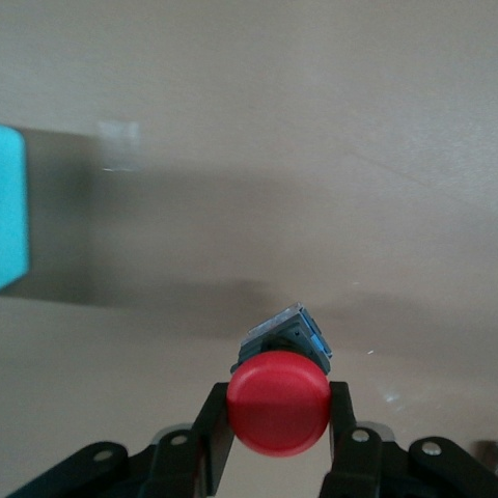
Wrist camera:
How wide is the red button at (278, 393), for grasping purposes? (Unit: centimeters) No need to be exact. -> Close to 4 centimeters.
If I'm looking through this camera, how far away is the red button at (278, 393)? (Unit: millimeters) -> It's 144 millimeters away.
